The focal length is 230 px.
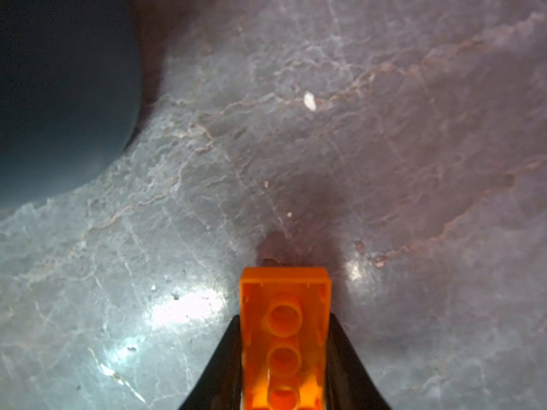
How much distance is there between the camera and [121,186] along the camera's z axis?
91 millimetres

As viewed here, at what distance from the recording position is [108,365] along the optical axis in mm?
106

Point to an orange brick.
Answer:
(285, 284)

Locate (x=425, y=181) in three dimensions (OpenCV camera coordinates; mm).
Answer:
(58, -8, 86)

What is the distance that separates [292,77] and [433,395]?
13.8 centimetres

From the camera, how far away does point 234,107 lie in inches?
3.28

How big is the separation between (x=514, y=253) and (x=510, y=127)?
0.046m

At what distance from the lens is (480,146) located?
0.083 meters

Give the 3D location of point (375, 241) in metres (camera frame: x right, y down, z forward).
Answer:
(0.041, 0.013, 0.090)

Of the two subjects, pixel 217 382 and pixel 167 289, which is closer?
pixel 217 382

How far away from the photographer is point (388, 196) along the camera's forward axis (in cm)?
8.7

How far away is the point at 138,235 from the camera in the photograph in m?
0.094

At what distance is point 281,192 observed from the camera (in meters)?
0.089

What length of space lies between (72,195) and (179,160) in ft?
0.151

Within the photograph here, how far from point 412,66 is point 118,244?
12.9 centimetres

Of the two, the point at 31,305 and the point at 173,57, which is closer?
the point at 173,57

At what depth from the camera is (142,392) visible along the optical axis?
10.7 centimetres
